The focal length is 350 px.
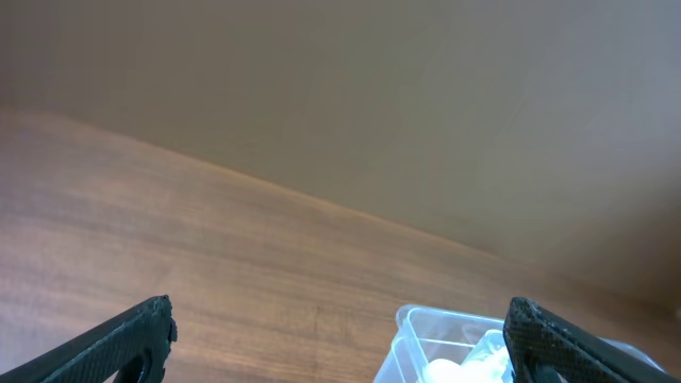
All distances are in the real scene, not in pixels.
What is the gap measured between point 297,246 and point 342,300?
107mm

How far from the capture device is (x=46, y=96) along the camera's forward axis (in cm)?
52.6

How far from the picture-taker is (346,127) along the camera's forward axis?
58.4 centimetres

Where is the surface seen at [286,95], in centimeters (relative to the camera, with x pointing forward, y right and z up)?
(55.3, -8.8, 15.6)

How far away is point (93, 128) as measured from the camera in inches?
21.65

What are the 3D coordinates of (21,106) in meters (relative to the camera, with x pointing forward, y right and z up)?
(0.525, -0.491, 0.132)

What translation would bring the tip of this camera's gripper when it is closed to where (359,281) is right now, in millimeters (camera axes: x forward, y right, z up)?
(376, 25, -87)

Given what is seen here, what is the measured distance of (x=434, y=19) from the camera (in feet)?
1.689

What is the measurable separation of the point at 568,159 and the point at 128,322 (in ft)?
2.445

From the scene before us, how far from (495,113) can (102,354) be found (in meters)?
0.634

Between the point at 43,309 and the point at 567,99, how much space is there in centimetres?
74.8

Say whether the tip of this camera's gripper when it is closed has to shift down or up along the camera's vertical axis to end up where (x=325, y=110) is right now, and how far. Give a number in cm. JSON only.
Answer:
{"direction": "up", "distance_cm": 17.0}

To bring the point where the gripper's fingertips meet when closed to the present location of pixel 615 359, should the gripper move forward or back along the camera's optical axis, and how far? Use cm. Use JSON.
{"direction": "back", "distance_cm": 3.4}

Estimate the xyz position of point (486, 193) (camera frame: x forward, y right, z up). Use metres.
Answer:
(0.663, 0.279, -0.001)

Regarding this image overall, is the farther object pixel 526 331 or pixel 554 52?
pixel 554 52

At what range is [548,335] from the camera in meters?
0.076

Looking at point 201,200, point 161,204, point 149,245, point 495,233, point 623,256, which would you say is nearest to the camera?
point 149,245

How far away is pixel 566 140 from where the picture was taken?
62.7 centimetres

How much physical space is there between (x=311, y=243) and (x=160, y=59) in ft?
1.174

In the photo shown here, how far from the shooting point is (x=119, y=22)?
49.1cm

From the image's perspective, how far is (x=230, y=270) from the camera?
1.283 ft

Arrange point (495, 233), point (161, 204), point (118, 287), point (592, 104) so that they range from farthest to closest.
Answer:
1. point (495, 233)
2. point (592, 104)
3. point (161, 204)
4. point (118, 287)

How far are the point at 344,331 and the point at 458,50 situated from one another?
0.447m

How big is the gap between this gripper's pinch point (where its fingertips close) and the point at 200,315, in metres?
0.275

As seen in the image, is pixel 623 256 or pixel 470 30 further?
pixel 623 256

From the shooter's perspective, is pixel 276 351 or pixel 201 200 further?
pixel 201 200

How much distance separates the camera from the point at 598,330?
62.4 cm
